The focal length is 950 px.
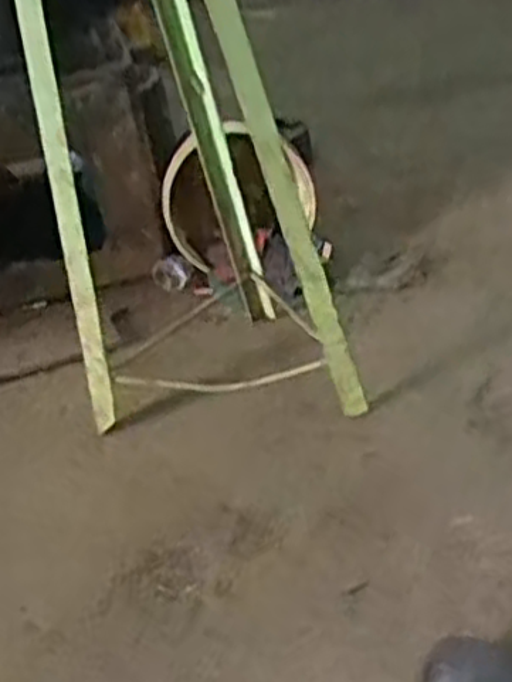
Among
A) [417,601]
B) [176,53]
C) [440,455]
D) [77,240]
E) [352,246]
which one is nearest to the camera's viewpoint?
[417,601]

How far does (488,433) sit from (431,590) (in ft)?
0.90

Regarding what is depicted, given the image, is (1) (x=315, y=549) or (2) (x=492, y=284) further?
(2) (x=492, y=284)

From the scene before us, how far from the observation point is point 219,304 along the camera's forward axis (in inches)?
77.27

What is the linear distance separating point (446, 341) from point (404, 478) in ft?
1.63

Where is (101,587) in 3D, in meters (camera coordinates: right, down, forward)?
(-0.200, 0.319, 1.218)

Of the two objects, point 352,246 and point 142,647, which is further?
point 352,246

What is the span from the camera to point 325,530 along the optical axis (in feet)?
4.00

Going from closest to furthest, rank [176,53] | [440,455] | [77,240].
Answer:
[440,455]
[77,240]
[176,53]

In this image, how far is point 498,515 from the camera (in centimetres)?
116.8

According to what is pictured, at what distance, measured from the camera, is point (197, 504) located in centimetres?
133.8

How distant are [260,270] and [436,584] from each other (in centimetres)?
86.2

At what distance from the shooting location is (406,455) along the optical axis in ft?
4.23

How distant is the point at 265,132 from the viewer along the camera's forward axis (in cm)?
137.2

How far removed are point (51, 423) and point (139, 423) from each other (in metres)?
0.21

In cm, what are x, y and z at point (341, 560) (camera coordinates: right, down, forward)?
(10.5, 27.4, 115.8)

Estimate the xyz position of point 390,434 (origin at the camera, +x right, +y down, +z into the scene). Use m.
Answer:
(0.195, 0.135, 1.361)

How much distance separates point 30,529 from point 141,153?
0.91m

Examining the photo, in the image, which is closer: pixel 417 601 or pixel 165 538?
pixel 417 601

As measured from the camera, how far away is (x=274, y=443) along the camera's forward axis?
1489 mm

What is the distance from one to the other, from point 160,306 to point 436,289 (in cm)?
59.2

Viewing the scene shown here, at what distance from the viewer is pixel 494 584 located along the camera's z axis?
3.582 ft

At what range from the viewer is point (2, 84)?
173.7cm
